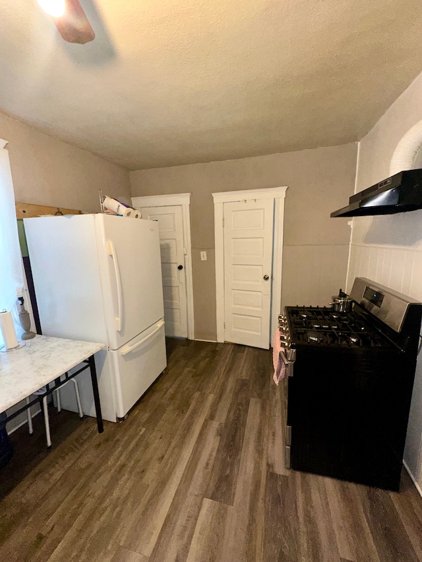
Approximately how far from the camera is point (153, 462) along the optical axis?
1613 millimetres

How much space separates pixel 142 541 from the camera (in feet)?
3.88

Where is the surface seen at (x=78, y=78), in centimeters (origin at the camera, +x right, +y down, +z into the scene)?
(-75, -116, 136)

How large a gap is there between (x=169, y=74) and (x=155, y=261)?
141 centimetres

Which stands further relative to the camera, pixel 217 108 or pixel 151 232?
pixel 151 232

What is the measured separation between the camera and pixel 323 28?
108 cm

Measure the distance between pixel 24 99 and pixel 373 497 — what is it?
10.7 ft

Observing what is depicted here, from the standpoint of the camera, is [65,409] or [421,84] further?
[65,409]

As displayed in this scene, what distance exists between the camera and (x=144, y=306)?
2152mm

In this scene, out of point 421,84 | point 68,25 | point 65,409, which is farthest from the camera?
point 65,409

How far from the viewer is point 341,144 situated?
2.49 meters

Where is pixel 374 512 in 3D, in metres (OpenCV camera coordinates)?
(0.88, 1.26, 1.29)

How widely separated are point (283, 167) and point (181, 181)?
1263 millimetres

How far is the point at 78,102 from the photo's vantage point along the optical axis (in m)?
1.61

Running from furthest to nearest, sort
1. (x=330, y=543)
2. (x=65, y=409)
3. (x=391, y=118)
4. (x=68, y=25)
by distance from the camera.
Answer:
(x=65, y=409) > (x=391, y=118) > (x=330, y=543) > (x=68, y=25)

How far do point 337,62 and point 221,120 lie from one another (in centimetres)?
86

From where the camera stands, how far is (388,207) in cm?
146

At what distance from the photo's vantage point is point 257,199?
2822mm

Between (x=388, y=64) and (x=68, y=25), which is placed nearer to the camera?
(x=68, y=25)

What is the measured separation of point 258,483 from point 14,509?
1407 millimetres

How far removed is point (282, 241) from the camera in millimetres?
2838

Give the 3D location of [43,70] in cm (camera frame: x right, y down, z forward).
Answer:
(-91, -114, 129)

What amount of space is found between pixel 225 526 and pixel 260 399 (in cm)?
105
